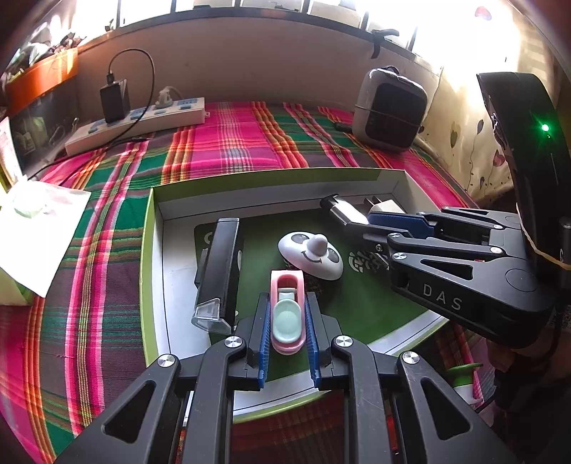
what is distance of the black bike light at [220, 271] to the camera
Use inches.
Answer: about 4.4 in
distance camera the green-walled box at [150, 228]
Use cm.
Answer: about 11.9 cm
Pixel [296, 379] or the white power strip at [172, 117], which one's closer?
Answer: pixel [296, 379]
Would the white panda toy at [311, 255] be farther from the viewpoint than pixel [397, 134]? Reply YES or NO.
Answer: NO
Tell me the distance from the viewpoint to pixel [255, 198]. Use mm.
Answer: about 172 mm
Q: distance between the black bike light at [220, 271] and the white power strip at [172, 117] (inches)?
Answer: about 11.0 in
